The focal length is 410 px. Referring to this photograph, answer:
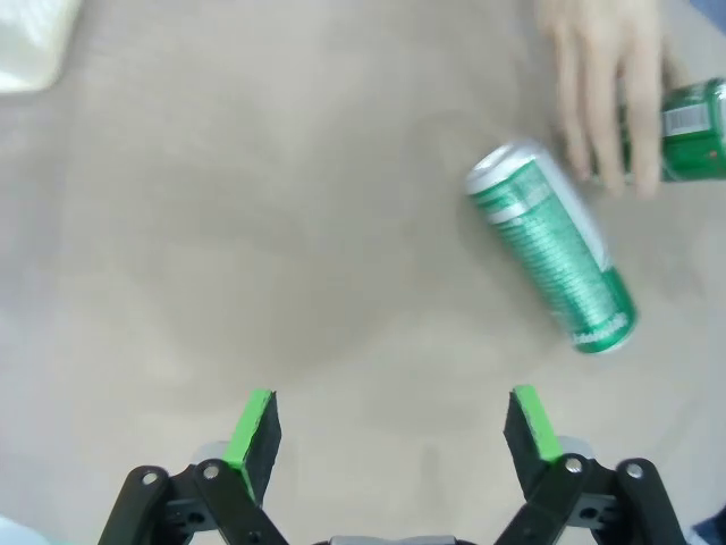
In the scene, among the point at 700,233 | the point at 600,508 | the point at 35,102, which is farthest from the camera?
the point at 700,233

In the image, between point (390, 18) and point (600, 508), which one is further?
point (390, 18)

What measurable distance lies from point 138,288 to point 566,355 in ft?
0.94

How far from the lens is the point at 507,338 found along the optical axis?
25.8cm

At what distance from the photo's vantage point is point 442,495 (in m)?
0.27

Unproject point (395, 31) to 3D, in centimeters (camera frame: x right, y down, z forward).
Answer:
(2.1, -15.4, 22.2)

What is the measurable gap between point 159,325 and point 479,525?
0.28 m

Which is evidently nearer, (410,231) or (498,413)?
(410,231)

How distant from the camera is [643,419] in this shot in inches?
11.46

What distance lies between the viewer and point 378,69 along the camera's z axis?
0.736 ft

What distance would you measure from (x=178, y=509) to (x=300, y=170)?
18.5 centimetres

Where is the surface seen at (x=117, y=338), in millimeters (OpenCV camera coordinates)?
(-151, 36, 222)

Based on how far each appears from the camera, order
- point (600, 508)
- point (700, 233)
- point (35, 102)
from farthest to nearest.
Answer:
point (700, 233) → point (35, 102) → point (600, 508)

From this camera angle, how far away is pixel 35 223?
0.669ft

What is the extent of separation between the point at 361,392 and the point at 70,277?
0.20m

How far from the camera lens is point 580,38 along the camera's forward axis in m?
0.17

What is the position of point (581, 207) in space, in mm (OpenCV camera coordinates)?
(124, -41, 206)

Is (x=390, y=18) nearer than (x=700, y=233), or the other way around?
(x=390, y=18)

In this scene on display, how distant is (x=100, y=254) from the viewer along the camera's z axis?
214 millimetres

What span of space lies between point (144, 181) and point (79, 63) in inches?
3.96

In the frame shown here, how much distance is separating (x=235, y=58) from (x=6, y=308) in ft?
0.74

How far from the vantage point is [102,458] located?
0.753 feet

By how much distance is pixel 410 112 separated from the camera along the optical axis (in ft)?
0.76
